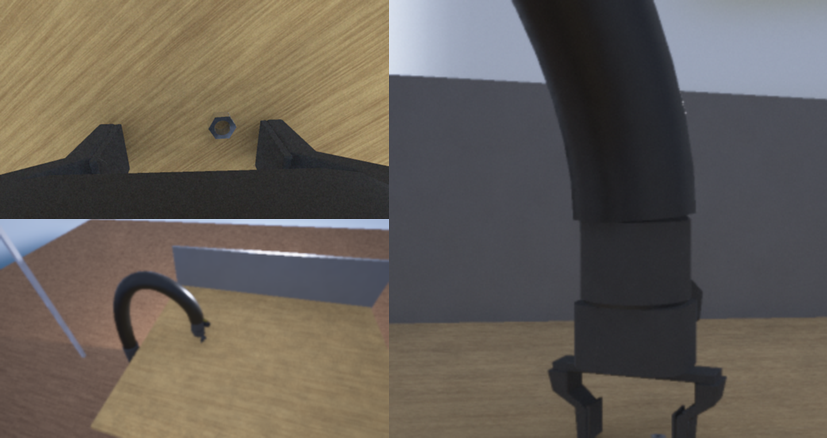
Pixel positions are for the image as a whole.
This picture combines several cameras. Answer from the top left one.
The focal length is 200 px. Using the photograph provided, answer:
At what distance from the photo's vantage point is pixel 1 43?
0.07 meters

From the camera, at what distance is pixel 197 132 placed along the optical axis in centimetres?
8.6

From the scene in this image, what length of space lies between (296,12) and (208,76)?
0.04 meters

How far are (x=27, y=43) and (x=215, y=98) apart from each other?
0.07 metres

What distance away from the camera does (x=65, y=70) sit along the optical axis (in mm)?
75

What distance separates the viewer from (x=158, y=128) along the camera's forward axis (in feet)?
0.28

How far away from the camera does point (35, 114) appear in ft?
0.27

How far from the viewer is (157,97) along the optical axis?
0.262 ft

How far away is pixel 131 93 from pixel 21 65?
0.04 metres

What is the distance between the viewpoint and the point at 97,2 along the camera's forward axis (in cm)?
6.7

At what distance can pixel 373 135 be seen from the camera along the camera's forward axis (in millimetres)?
89

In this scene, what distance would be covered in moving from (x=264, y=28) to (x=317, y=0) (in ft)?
0.06

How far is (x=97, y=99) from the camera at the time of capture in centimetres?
7.9

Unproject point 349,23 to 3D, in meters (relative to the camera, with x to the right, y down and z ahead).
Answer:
(0.054, -0.030, 0.072)

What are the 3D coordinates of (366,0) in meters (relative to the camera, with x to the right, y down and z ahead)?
(0.058, -0.037, 0.069)

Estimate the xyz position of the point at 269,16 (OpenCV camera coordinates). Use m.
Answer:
(0.026, -0.032, 0.070)
